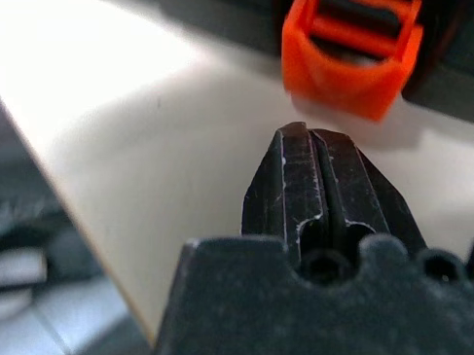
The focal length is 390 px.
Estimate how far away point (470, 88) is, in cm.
8.4
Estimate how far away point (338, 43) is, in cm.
8.8
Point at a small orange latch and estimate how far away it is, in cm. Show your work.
Position in the image: (358, 89)
Opposite edges: (284, 24), (414, 64)
Size in the image = √((414 − 284)² + (64 − 24)²) = 136 px
Physical size ≈ 2.7 cm
Distance = focal length × physical size / size in the image = 390 × 2.7 / 136 = 7.7 cm
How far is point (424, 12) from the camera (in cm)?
8.0
